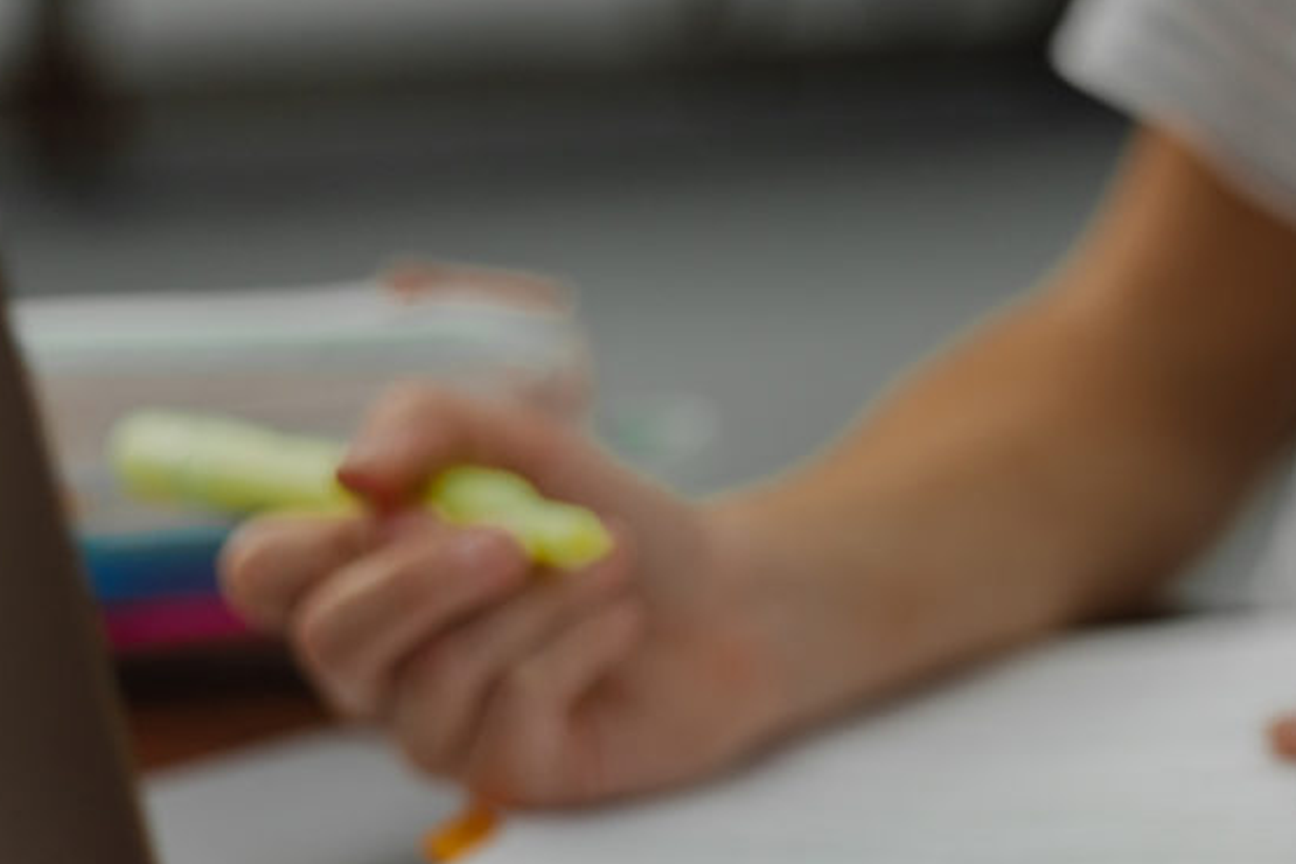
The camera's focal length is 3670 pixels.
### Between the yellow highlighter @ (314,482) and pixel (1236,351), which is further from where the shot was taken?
Pixel (1236,351).

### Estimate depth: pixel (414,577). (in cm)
74.3 cm.

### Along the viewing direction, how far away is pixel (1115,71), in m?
0.946 m.

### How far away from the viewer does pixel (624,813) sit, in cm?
76.3 cm.

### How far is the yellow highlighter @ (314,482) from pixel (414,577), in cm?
5.8 cm.

